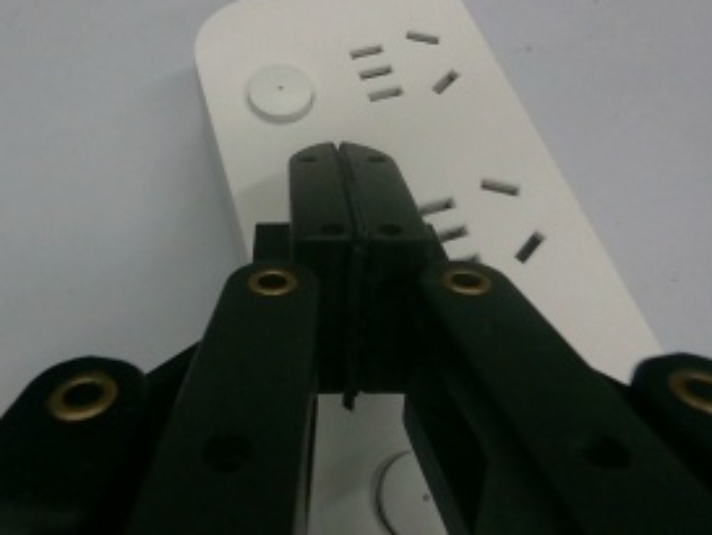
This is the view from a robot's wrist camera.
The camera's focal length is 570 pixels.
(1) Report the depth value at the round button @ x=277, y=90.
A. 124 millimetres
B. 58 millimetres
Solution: A. 124 millimetres
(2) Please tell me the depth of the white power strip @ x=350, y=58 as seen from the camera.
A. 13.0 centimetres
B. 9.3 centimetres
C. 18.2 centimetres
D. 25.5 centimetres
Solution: A. 13.0 centimetres
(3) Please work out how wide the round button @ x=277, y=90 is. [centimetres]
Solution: 1.4 centimetres.
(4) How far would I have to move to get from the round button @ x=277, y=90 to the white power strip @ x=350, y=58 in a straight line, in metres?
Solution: 0.020 metres.
